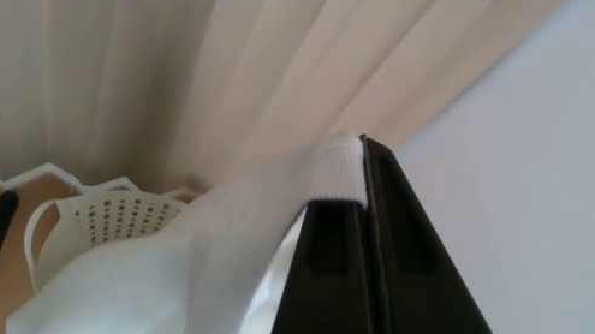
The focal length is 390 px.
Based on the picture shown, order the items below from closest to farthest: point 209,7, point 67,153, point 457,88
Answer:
point 209,7, point 457,88, point 67,153

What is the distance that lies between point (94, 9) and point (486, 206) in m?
0.868

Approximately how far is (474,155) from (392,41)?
33.0cm

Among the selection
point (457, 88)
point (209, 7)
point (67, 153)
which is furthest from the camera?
point (67, 153)

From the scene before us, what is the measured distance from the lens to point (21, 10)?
0.760 m

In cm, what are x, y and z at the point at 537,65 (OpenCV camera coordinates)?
(49.4, -20.9, 76.9)

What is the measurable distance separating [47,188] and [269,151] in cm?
68.5

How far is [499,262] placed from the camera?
78.7 cm

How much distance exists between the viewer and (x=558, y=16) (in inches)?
28.96

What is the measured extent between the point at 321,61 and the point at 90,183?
0.864m

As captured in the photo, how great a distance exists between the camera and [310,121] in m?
1.051

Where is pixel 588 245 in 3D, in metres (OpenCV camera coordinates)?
(0.498, 0.135, 0.632)

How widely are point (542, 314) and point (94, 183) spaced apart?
1.259 m

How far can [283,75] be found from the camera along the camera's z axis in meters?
0.886

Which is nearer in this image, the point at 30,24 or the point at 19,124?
the point at 30,24

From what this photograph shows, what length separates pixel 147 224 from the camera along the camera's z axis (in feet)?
3.717

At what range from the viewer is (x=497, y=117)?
2.772 ft

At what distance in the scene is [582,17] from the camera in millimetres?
696

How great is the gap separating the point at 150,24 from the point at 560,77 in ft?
2.596

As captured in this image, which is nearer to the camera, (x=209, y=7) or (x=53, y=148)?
(x=209, y=7)

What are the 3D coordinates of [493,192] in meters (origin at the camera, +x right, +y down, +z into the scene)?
(0.430, 0.057, 0.830)

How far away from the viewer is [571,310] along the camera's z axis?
64.6 centimetres

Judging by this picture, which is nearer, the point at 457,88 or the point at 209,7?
the point at 209,7
